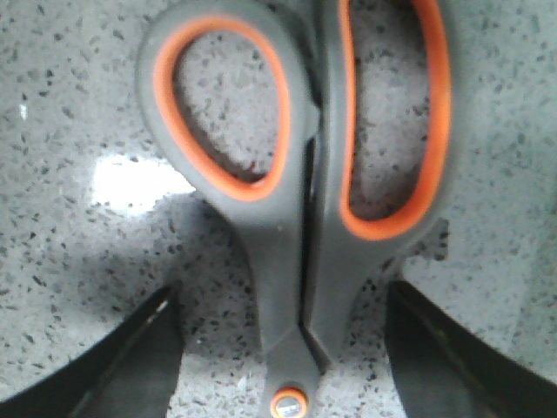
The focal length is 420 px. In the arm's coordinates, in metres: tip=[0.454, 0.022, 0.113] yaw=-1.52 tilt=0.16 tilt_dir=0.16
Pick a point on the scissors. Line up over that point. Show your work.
Scissors: pixel (301, 252)
Spot straight below the gripper: (284, 314)
Gap right in the image ≈ 0.005 m
Gap up in the image ≈ 0.018 m
Image right, in the arm's axes = (cos(yaw), sin(yaw)) = (cos(-1.52), sin(-1.52)) = (0.051, -0.999)
Image up, in the arm's axes = (-sin(yaw), cos(yaw)) = (0.999, 0.051)
Move = gap right × image right + gap up × image up = 0.005 × (0.051, -0.999) + 0.018 × (0.999, 0.051) = (0.018, -0.004) m
Goal = tip + move = (0.454, 0.022) + (0.018, -0.004) = (0.472, 0.018) m
Distance to move = √(0.018² + (-0.004)²) = 0.018 m
Lined up before moving (within 0.02 m)? 0.018 < 0.02, so yes
